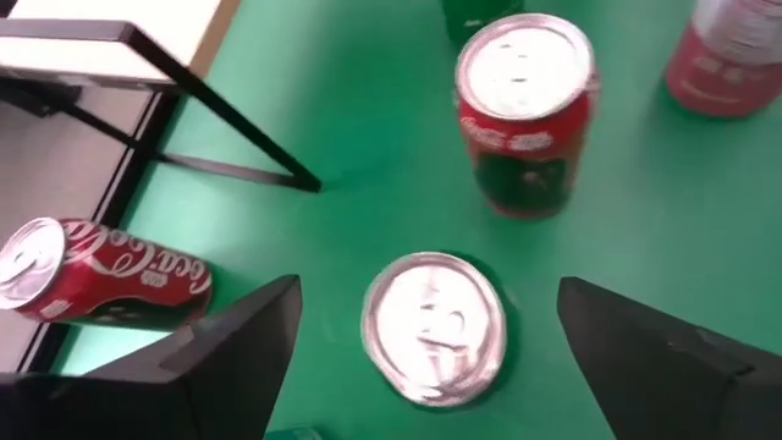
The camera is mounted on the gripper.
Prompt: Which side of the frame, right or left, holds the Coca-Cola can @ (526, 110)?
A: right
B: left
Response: A

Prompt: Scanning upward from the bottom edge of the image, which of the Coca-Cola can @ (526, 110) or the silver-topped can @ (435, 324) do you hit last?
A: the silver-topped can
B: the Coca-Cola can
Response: B

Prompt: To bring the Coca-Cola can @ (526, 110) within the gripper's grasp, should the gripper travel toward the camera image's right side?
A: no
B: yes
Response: B

